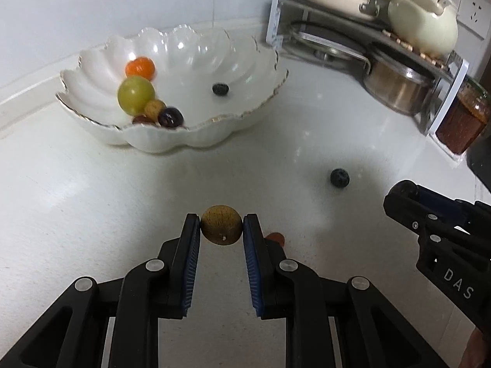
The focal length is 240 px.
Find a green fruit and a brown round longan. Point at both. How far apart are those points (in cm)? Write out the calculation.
Green fruit: at (135, 94), depth ~ 26.1 cm
Brown round longan: at (222, 225), depth ~ 11.9 cm
Difference across the image ~ 15.0 cm
Depth difference = 26.1 - 11.9 = 14.2 cm
Straight-line distance = sqrt(difference across the image**2 + depth difference**2) = sqrt(15.0**2 + 14.2**2) = 20.7 cm
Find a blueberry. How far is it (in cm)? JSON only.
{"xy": [220, 88], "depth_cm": 31.8}
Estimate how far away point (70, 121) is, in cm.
28.8
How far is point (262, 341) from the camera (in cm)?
13.5
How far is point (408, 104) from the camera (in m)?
0.349
